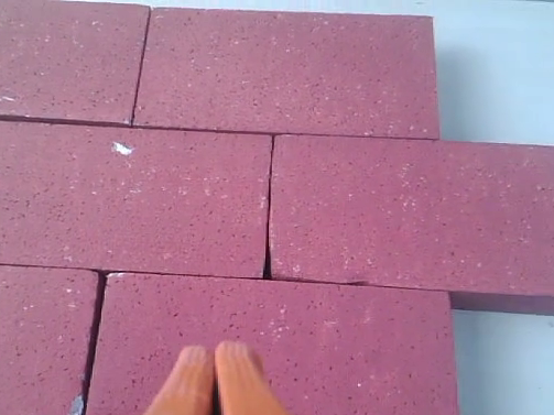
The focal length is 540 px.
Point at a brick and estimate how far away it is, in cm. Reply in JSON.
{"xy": [223, 71], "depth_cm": 44.6}
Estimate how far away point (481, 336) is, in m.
0.41
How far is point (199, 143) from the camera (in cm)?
42.4
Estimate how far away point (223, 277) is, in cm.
38.6
